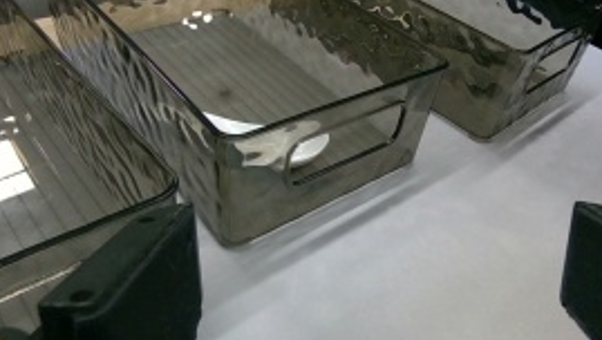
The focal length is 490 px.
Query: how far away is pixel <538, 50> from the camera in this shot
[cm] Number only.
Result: 31.6
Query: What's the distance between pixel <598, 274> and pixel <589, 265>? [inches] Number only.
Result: 0.1
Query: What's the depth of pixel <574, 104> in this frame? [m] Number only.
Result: 0.417
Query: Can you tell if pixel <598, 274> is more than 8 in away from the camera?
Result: No
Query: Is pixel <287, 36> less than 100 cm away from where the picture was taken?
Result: Yes
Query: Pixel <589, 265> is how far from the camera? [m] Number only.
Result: 0.081
